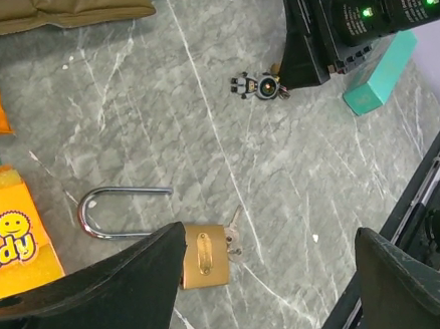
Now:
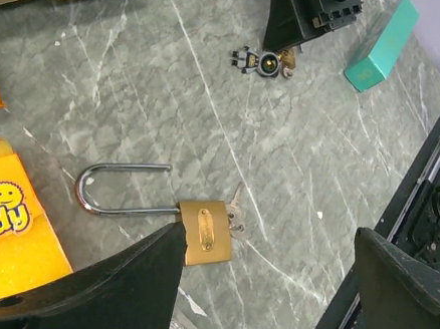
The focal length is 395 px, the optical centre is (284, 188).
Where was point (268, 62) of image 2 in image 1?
[267, 86]
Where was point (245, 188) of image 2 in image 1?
[244, 211]
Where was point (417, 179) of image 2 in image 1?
[411, 201]
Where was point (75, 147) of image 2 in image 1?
[79, 171]
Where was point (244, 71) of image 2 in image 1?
[244, 97]
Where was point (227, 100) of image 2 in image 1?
[229, 124]
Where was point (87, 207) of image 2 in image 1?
[89, 230]
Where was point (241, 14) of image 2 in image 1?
[245, 38]
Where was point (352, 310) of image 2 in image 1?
out of view
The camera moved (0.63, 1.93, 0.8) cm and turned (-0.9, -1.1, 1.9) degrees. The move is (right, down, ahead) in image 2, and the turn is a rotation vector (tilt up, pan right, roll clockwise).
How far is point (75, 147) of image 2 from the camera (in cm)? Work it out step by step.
Match in image 1: (79, 171)
Lens distortion: small
With the camera's turn undone = (79, 171) rotated by (0.9, 1.1, -1.9) degrees = (88, 172)
Shift in y = 172 - 147 = 25 px
Pixels from centre = 172 - 188 = -16 px
Depth = (focal length * move down - pixels from centre * move ahead) / shift = (395 * 1.93 - (-16) * 0.8) / 25 = (762.35 - (-12.8)) / 25 = 775.15 / 25 = 31.0 cm
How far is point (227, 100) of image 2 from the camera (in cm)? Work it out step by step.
Match in image 1: (229, 124)
Lens distortion: small
With the camera's turn undone = (229, 124) rotated by (0.9, 1.1, -1.9) degrees = (234, 120)
Shift in y = 120 - 100 = 20 px
Pixels from centre = 120 - 188 = -68 px
Depth = (focal length * move down - pixels from centre * move ahead) / shift = (395 * 1.93 - (-68) * 0.8) / 20 = (762.35 - (-54.4)) / 20 = 816.75 / 20 = 40.8 cm
